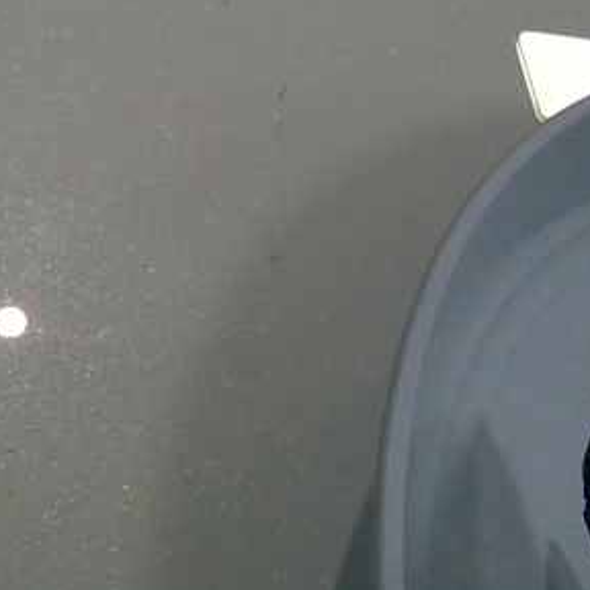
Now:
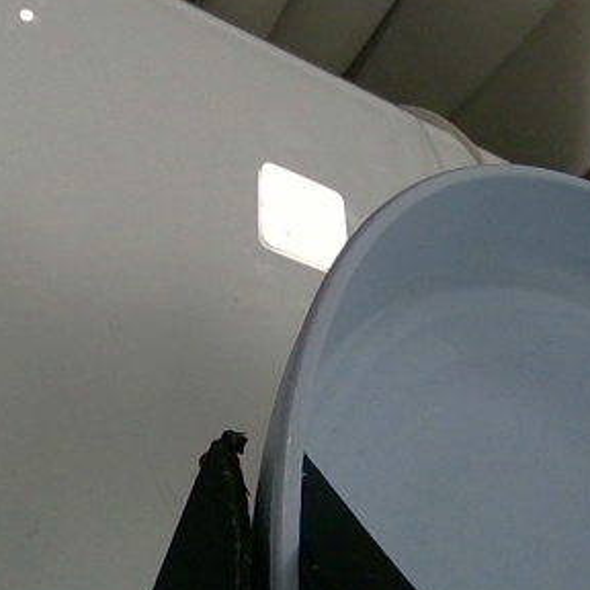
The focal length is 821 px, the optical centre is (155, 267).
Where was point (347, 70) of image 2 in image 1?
out of view
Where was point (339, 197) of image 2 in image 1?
out of view
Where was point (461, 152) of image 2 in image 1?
out of view
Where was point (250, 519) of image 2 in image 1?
on the gripper
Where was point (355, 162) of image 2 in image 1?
out of view
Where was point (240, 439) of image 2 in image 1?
on the gripper
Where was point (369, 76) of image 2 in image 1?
out of view
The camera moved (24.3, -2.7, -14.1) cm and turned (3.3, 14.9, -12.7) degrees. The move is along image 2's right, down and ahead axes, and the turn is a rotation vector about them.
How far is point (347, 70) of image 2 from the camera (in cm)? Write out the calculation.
Same point in image 1: out of view, so can't triangulate
Depth by eye: about 87.6 cm
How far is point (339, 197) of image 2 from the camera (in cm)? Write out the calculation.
Same point in image 1: out of view, so can't triangulate
Depth by eye: about 59.8 cm
